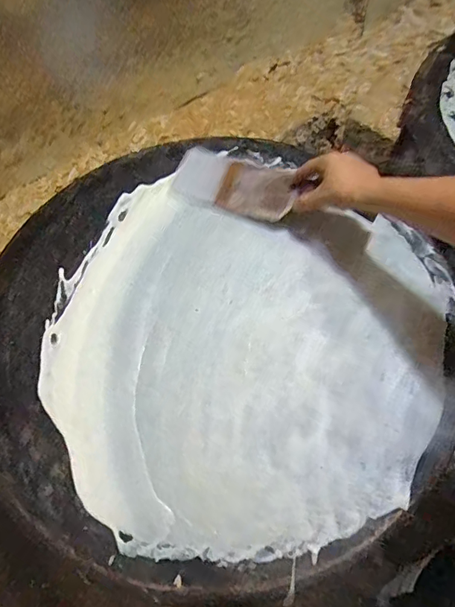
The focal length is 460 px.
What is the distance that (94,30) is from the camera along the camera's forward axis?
79.0 centimetres

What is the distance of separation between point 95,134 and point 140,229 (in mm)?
341

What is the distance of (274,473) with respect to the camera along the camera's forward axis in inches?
19.62

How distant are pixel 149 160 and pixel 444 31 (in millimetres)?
749

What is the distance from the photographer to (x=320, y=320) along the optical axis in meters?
0.577

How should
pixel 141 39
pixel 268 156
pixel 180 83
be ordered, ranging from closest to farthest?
1. pixel 268 156
2. pixel 141 39
3. pixel 180 83

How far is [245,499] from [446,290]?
0.366 m

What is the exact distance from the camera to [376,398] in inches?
21.21

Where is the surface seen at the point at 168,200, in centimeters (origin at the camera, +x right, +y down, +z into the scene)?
(-8.7, -15.1, 67.0)

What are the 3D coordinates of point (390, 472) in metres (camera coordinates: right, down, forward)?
(0.176, 0.183, 0.498)

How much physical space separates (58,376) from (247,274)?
26.9 centimetres

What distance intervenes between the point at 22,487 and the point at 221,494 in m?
0.217

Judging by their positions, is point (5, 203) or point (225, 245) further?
point (5, 203)

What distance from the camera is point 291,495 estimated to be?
19.23 inches

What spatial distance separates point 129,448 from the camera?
518 mm

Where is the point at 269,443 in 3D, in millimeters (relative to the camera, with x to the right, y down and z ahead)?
(47, 156, 514)

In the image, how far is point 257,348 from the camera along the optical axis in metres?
0.569

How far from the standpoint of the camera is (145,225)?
2.144 feet

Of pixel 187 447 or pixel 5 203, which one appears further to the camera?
pixel 5 203

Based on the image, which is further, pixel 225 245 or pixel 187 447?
pixel 225 245

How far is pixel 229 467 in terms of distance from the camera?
50.2 cm

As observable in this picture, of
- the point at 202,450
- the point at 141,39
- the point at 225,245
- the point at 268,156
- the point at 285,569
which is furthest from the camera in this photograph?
the point at 141,39

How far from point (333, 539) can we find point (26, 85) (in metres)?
0.789
